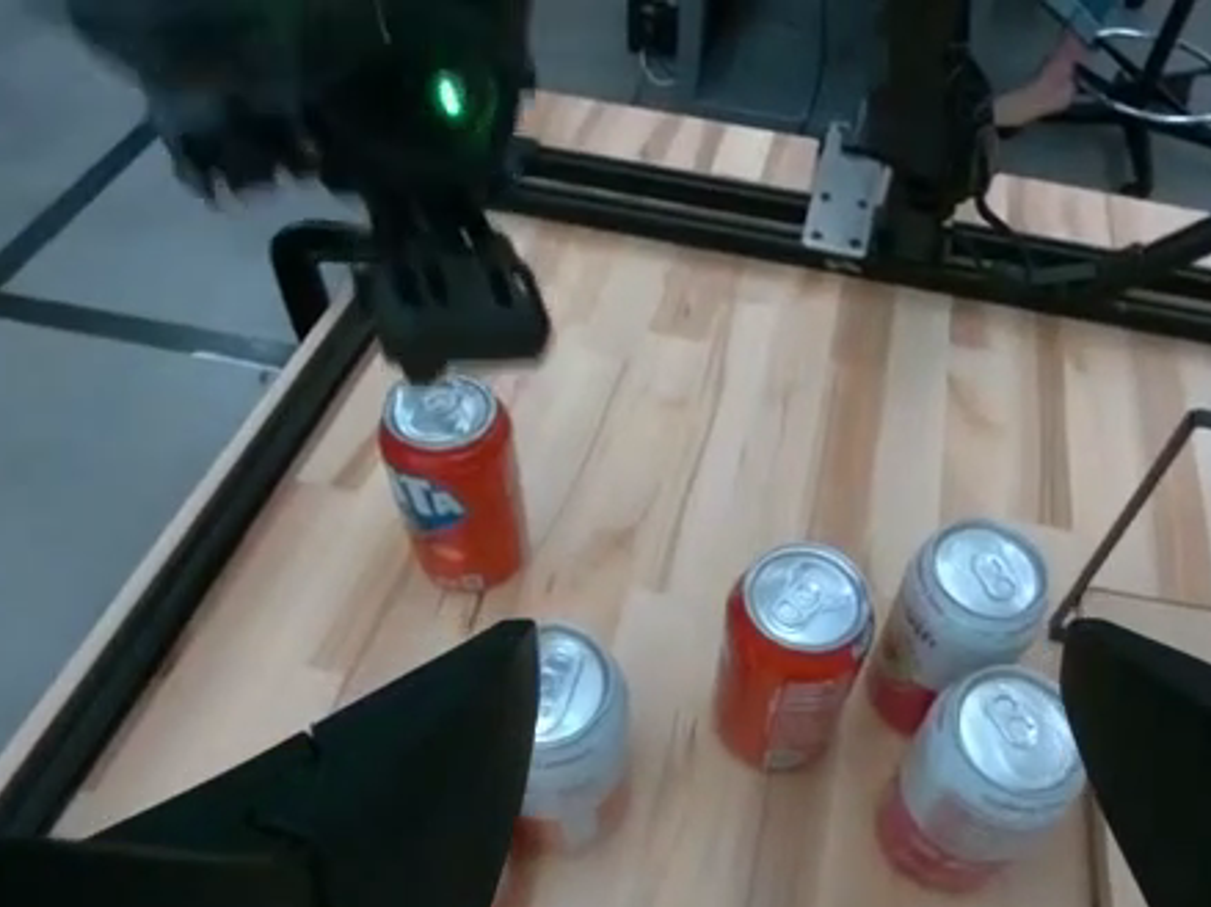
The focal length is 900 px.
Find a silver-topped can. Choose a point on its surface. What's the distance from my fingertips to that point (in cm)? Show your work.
Where the fingertips would meet: at (803, 661), depth: about 11.0 cm
Silver-topped can: at (972, 602), depth: about 39.3 cm
Forward = object depth - fingertip depth = 39.3 - 11.0 = 28.3 cm
Right of the fingertips: about 10.1 cm
Down from the fingertips: about 2.4 cm
Total distance = sqrt(forward^2 + right^2 + down^2) = sqrt(28.3^2 + 10.1^2 + 2.4^2) = 30.1 cm
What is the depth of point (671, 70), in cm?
257.0
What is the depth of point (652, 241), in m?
0.757
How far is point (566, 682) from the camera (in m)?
0.345
